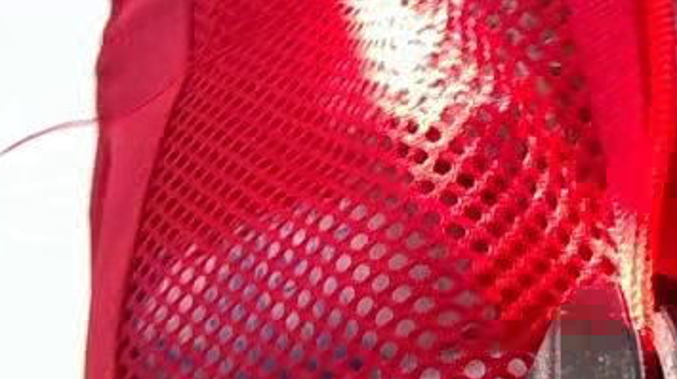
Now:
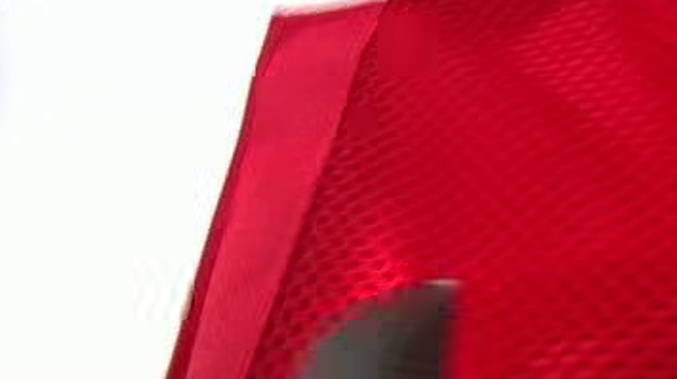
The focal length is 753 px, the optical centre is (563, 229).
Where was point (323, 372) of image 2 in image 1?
on the gripper
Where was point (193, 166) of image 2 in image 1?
out of view
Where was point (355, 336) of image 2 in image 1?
on the gripper
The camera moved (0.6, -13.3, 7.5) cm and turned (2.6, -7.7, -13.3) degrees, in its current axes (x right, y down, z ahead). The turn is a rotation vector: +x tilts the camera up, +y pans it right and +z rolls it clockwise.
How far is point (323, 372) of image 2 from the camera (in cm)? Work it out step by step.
Same point in image 1: it moves with the camera, so can't triangulate
Depth ≈ 7.3 cm
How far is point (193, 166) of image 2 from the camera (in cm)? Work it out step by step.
Same point in image 1: out of view, so can't triangulate
Depth ≈ 19.5 cm
